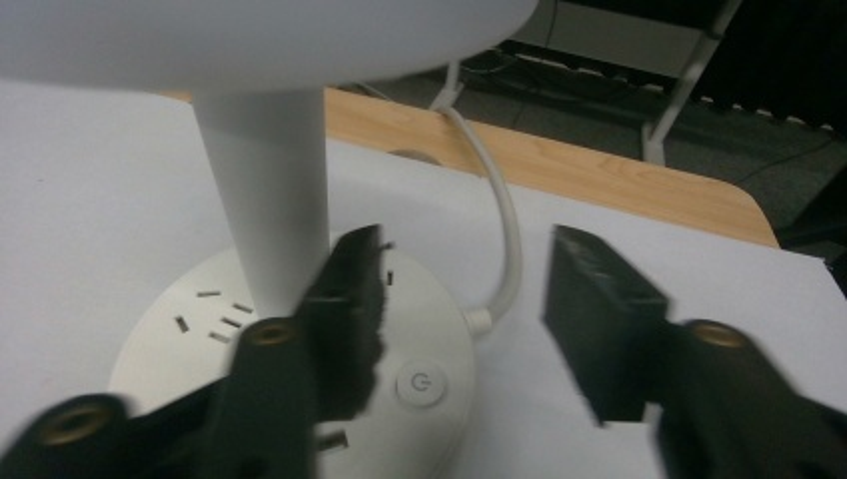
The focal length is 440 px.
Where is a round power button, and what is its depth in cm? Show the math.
Pixel: (420, 384)
Opposite edges: (396, 385), (446, 385)
Apparent size = 446 - 396 = 50 px
Physical size ~ 1.6 cm
Distance from the camera = focal length * physical size / apparent size = 440 * 1.6 / 50 = 14.1 cm
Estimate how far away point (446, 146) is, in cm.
33.0
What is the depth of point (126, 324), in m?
0.175
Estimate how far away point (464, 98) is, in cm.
171.6
